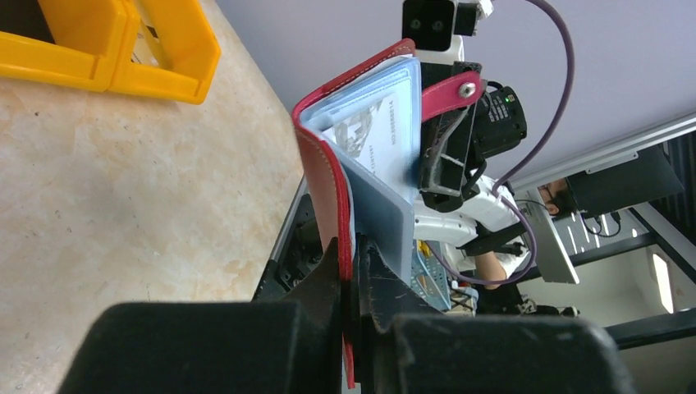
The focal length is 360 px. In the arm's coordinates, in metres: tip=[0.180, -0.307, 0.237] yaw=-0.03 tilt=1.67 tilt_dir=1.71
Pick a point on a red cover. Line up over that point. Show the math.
Red cover: pixel (327, 185)
Where the gripper would land: (54, 372)
Gap right in the picture ~ -0.036 m, ignoring height (the point only appears right of the landing spot because of the viewpoint)
Gap up in the picture ~ -0.008 m, ignoring height (the point only appears above the landing spot because of the viewpoint)
Picture right, in the arm's axes = (cos(yaw), sin(yaw)) = (cos(-0.03), sin(-0.03)) = (1.000, -0.030)
Picture up, in the arm's axes = (-sin(yaw), cos(yaw)) = (0.030, 1.000)
Move = gap right * picture right + gap up * picture up = -0.036 * (1.000, -0.030) + (-0.008) * (0.030, 1.000) = (-0.036, -0.007) m
Goal = tip + move = (0.180, -0.307) + (-0.036, -0.007) = (0.144, -0.314) m
Length of the move = sqrt((-0.036)**2 + (-0.007)**2) = 0.037 m
Lined up before the move (within 0.02 m)? 0.037 >= 0.02, so no
